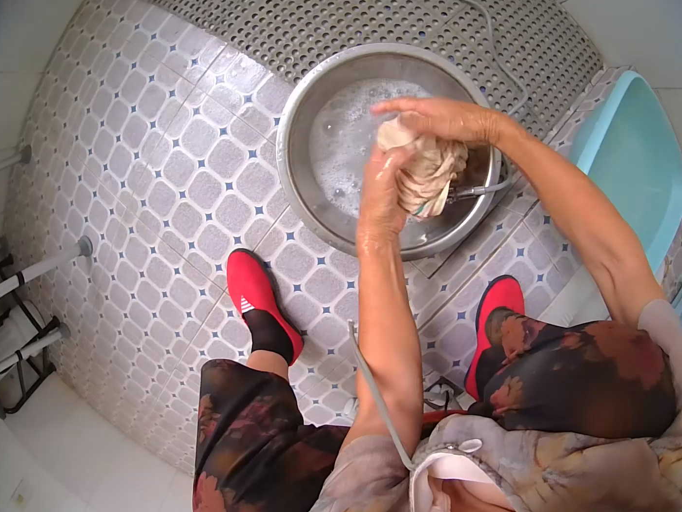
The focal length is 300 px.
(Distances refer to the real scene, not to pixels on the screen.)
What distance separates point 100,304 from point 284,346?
1.749ft

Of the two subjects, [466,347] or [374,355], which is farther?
[466,347]

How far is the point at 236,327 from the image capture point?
0.617m

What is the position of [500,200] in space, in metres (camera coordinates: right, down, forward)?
(0.304, -0.112, 0.512)

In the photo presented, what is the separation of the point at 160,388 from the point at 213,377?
557mm

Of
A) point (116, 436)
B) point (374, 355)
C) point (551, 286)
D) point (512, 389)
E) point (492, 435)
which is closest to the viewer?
point (492, 435)

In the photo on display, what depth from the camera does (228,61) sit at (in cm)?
43.7

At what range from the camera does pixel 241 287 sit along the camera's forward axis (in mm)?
530

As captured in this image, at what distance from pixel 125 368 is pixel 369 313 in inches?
30.51

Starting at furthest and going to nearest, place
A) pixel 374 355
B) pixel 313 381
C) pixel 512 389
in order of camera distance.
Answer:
1. pixel 313 381
2. pixel 374 355
3. pixel 512 389

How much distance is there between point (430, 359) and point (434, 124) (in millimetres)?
399

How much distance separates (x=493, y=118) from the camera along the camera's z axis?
28.3 centimetres

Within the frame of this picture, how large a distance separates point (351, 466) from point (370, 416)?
0.258 ft

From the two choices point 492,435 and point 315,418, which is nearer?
point 492,435

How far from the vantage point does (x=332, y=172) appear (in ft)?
1.567

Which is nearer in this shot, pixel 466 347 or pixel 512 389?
pixel 512 389

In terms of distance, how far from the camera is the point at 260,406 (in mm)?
296

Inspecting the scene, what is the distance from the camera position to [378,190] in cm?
31.2

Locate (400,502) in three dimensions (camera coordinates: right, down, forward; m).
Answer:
(0.048, 0.200, 0.181)

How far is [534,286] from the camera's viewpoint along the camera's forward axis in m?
0.454

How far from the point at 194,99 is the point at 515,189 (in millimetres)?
622

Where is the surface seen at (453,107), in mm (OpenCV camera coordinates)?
(130, -175, 302)

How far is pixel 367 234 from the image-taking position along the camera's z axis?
1.105 feet
